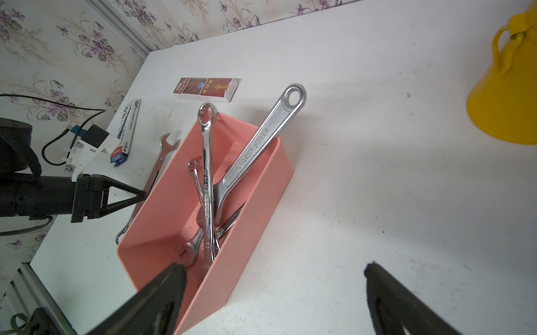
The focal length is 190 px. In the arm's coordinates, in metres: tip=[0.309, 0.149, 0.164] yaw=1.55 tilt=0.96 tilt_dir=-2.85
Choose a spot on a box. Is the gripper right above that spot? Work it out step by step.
Box: at (163, 227)
Where the gripper would land: (321, 266)
Offset right in the picture ≈ -0.244 m
Offset up in the picture ≈ 0.049 m
Picture right, in the arm's axes = (cos(yaw), sin(yaw)) = (cos(1.55), sin(1.55)) = (0.021, 1.000)
Picture up, in the arm's axes = (-sin(yaw), cos(yaw)) = (-1.000, 0.021)
Move = offset right × picture right + offset up × picture up = -0.244 × (0.021, 1.000) + 0.049 × (-1.000, 0.021) = (-0.054, -0.243) m
New position = tip + move = (0.309, 0.149) + (-0.054, -0.243) = (0.255, -0.094) m
Length of the move = √((-0.054)² + (-0.243)²) = 0.249 m
Lined up (within 0.02 m)? 0.249 ≥ 0.02, so no
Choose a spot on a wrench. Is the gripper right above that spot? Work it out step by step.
Wrench: at (166, 148)
Where the gripper would land: (321, 266)
Offset right in the picture ≈ -0.330 m
Offset up in the picture ≈ 0.223 m
Picture right, in the arm's axes = (cos(yaw), sin(yaw)) = (cos(1.55), sin(1.55)) = (0.021, 1.000)
Picture up, in the arm's axes = (-sin(yaw), cos(yaw)) = (-1.000, 0.021)
Move = offset right × picture right + offset up × picture up = -0.330 × (0.021, 1.000) + 0.223 × (-1.000, 0.021) = (-0.230, -0.325) m
New position = tip + move = (0.309, 0.149) + (-0.230, -0.325) = (0.079, -0.176) m
Length of the move = √((-0.230)² + (-0.325)²) = 0.398 m
Lined up (within 0.02 m)? 0.398 ≥ 0.02, so no
